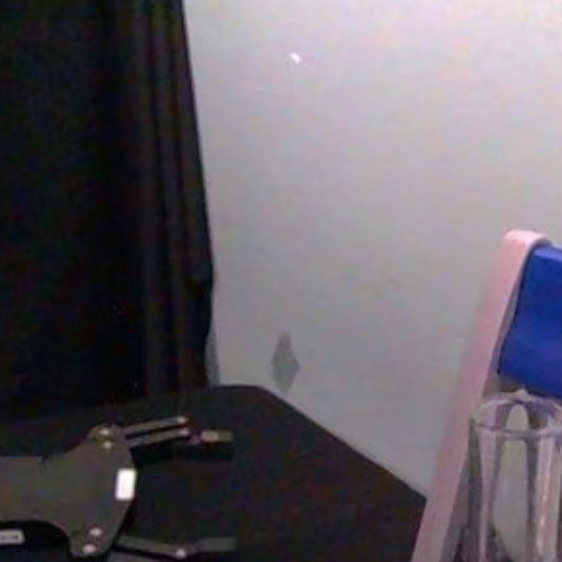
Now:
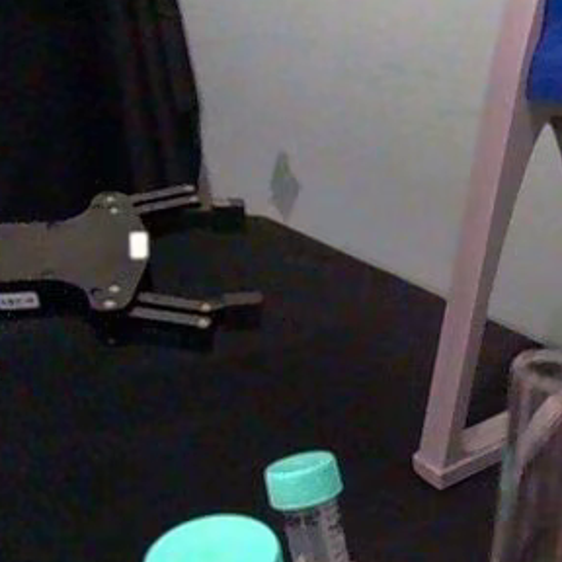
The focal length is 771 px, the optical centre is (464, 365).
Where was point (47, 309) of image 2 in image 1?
[31, 544]
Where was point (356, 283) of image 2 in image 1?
[342, 475]
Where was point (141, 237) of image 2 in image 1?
[129, 475]
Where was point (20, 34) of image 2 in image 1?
[54, 209]
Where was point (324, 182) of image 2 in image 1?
[322, 368]
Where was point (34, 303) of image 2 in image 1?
[18, 539]
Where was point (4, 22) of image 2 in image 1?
[42, 199]
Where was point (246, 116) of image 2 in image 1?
[256, 295]
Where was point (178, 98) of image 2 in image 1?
[194, 271]
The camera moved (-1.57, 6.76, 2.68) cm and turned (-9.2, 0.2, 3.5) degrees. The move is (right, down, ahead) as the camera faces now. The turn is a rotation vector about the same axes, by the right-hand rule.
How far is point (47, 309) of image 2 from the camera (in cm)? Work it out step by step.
In image 1: (31, 544)
Lens distortion: small
Corrected for the turn = (31, 544) rotated by (9.2, -0.2, -3.5) degrees = (47, 443)
Shift in y = 443 - 309 = 134 px
Pixels from centre = 443 - 365 = 78 px
Depth = (focal length * move down - pixels from centre * move ahead) / shift = (771 * 6.76 - 78 * 2.68) / 134 = (5211.96 - 209.04) / 134 = 5002.92 / 134 = 37.3 cm
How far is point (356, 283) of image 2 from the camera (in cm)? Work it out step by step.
In image 1: (342, 475)
Lens distortion: small
Corrected for the turn = (342, 475) rotated by (9.2, -0.2, -3.5) degrees = (344, 358)
Shift in y = 358 - 283 = 75 px
Pixels from centre = 358 - 365 = -7 px
Depth = (focal length * move down - pixels from centre * move ahead) / shift = (771 * 6.76 - (-7) * 2.68) / 75 = (5211.96 - (-18.76)) / 75 = 5230.72 / 75 = 69.7 cm
